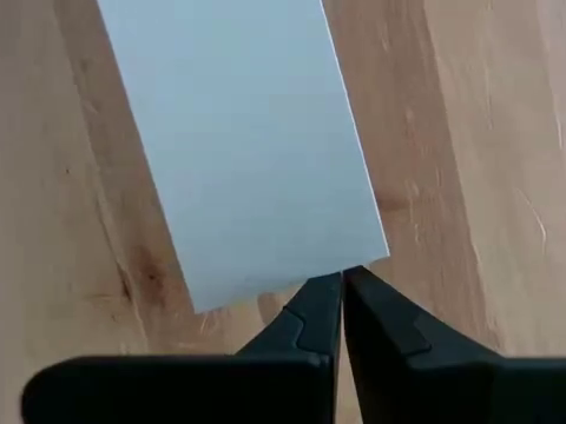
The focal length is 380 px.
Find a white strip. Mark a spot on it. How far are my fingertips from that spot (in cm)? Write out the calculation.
Where the fingertips would meet: at (343, 277), depth: about 10.9 cm
White strip: at (229, 64), depth: about 8.6 cm
Ahead = object depth - fingertip depth = 8.6 - 10.9 = -2.3 cm
Right of the fingertips: about -2.8 cm
Down from the fingertips: about -5.2 cm
Distance = sqrt(ahead^2 + right^2 + down^2) = sqrt((-2.3)^2 + (-2.8)^2 + (-5.2)^2) = 6.3 cm
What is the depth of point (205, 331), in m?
0.147
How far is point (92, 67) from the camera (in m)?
0.137
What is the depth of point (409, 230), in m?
0.151
